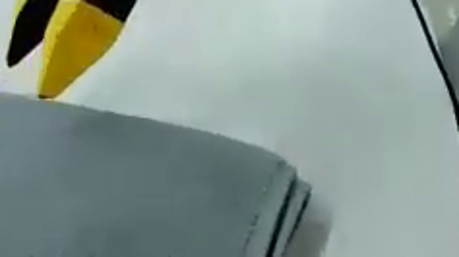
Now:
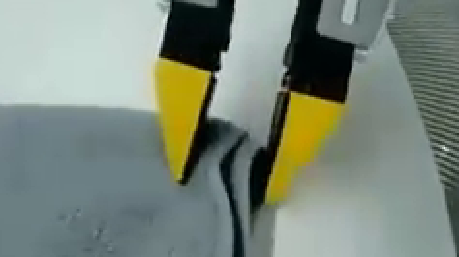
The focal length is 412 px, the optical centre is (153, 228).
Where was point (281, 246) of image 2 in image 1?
out of view
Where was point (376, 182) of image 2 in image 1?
[412, 246]
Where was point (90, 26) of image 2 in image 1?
[179, 54]
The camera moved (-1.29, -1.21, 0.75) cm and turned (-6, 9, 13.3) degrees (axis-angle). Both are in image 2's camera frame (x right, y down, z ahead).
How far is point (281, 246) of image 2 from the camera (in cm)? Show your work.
Match in image 1: out of view, so can't triangulate
Depth ≈ 15.1 cm
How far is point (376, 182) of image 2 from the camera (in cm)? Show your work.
Match in image 1: (412, 246)
Lens distortion: too large to triangulate
Depth ≈ 16.1 cm
